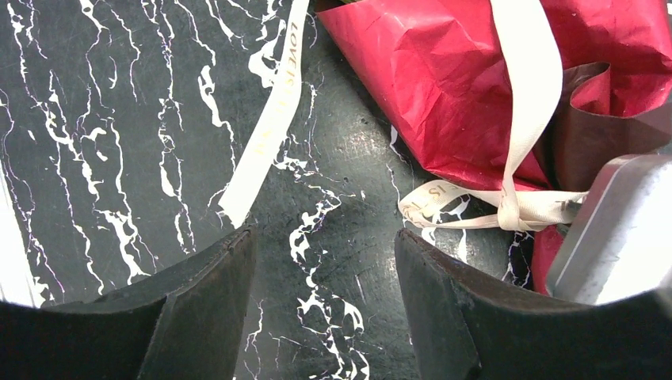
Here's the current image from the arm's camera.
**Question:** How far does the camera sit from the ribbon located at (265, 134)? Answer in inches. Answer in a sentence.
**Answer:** The estimated depth of the ribbon located at (265, 134) from the camera is 11.2 inches.

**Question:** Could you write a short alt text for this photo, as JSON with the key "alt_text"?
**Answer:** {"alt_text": "Red wrapping and cream ribbon on a black surface with white veins, with dark gripper fingers at the bottom"}

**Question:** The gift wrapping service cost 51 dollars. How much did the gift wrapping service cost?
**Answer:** 51 dollars

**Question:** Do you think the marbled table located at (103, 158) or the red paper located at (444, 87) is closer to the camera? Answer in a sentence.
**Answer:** Of the red paper located at (444, 87) and the marbled table located at (103, 158), the one nearer the lens is the red paper.

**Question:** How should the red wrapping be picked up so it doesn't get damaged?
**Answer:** Gently, without squeezing or tearing it

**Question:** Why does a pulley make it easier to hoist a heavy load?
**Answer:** It lets you pull in a more convenient direction, and several pulleys together reduce the force needed.

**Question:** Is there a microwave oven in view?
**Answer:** No, there isn't

